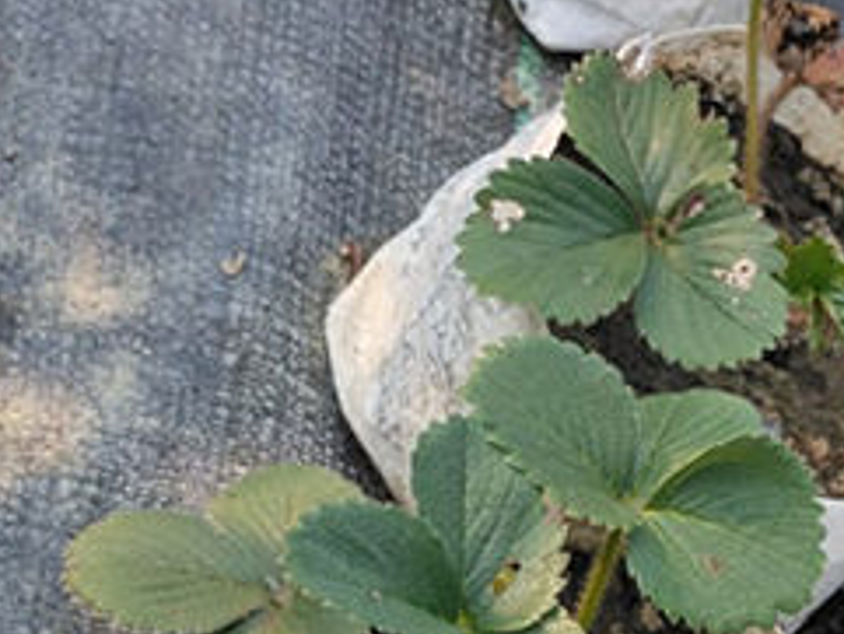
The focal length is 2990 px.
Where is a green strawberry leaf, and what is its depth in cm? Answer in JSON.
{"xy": [663, 481], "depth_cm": 84.6}
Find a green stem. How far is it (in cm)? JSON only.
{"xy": [754, 75], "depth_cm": 99.0}
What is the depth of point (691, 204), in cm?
93.2
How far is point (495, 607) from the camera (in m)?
0.843
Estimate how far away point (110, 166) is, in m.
1.034
